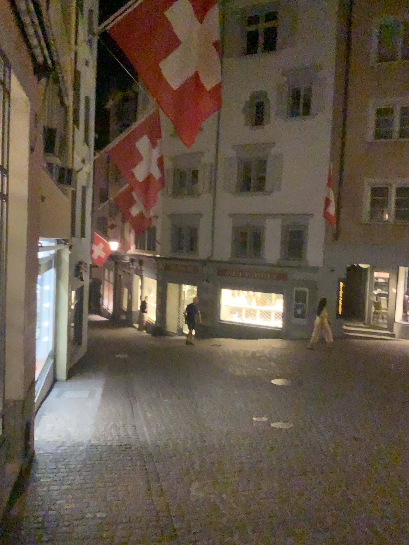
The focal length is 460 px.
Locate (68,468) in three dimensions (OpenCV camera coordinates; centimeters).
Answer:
(-132, 197, 444)

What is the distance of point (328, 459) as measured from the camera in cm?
472

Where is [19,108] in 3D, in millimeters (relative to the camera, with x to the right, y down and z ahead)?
(-1434, -1228, 3545)

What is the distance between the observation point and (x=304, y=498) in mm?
3836

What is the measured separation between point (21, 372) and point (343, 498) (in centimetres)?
302

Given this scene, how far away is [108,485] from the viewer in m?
4.09

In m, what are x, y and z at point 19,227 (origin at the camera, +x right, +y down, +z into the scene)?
(-1.68, -0.35, 4.14)

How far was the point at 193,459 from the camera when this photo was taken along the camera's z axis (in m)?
4.70

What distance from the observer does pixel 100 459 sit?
4.68 metres

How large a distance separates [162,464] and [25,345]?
1800 millimetres

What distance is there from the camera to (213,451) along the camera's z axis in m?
4.94

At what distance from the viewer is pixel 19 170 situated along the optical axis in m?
3.98

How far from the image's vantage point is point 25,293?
438cm

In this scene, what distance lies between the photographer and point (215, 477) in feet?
14.1
